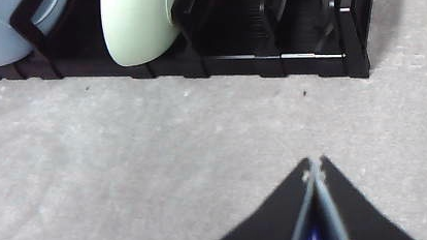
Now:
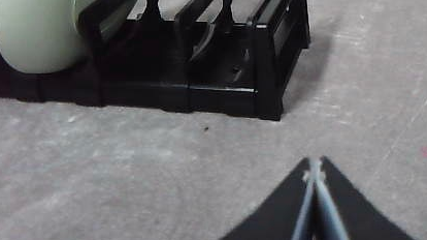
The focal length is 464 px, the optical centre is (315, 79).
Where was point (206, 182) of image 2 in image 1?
[319, 151]
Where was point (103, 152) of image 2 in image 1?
[224, 127]
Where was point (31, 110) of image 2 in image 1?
[148, 87]
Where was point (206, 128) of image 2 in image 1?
[304, 93]
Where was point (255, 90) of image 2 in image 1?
[343, 55]
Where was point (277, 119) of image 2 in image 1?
[367, 76]
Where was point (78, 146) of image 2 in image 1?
[202, 122]
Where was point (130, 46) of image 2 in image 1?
[214, 12]
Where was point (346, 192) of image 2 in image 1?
on the gripper
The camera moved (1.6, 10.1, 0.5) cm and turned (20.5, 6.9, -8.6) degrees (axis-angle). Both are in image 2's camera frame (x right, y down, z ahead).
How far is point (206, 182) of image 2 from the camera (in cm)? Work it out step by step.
Match in image 1: (319, 151)
Lens distortion: small
With the camera's turn undone = (319, 151) rotated by (-20.5, -6.9, 8.6) degrees = (233, 336)
Parallax in y = 336 - 182 = 154 px
Pixels from centre = 336 - 79 = 257 px
Depth = (focal length * move down - pixels from centre * move ahead) / parallax = (464 * 10.1 - 257 * 0.5) / 154 = (4686.4 - 128.5) / 154 = 4557.9 / 154 = 29.6 cm
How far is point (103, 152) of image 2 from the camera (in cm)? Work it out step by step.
Match in image 1: (224, 127)
Lens distortion: small
With the camera's turn undone = (224, 127) rotated by (-20.5, -6.9, 8.6) degrees = (130, 292)
Parallax in y = 292 - 152 = 140 px
Pixels from centre = 292 - 79 = 213 px
Depth = (focal length * move down - pixels from centre * move ahead) / parallax = (464 * 10.1 - 213 * 0.5) / 140 = (4686.4 - 106.5) / 140 = 4579.9 / 140 = 32.7 cm
